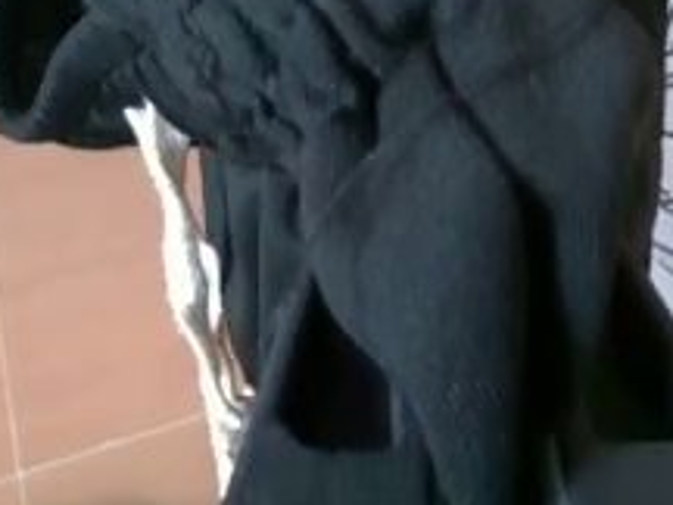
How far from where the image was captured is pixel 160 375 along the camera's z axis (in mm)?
1452

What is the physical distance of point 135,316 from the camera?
151.4cm

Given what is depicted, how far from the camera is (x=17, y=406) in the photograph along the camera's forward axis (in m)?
1.43

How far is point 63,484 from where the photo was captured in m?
1.36

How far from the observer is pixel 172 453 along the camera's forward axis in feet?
4.52

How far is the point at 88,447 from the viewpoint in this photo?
1389 mm

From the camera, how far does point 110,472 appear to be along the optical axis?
136.5cm
